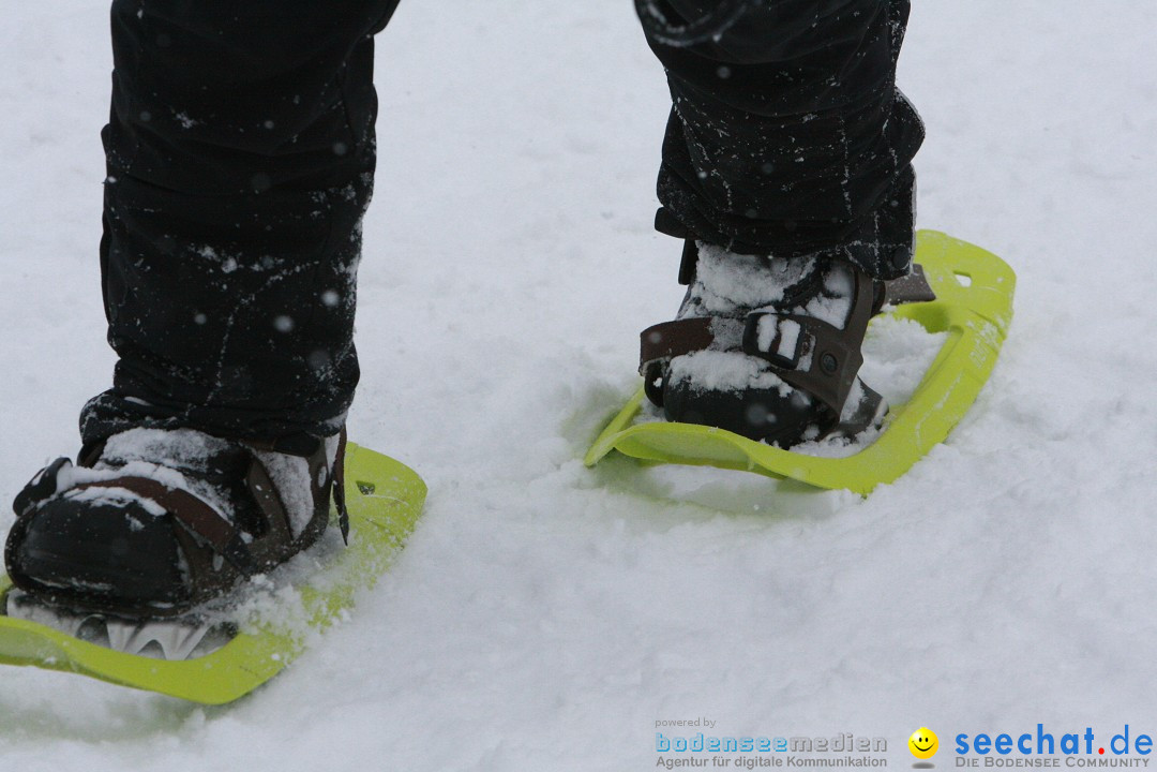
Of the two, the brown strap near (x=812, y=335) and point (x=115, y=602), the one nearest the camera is point (x=115, y=602).
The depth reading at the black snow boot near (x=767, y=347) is 101.1 centimetres.
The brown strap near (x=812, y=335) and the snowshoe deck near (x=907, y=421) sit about 9.2 centimetres from each other.
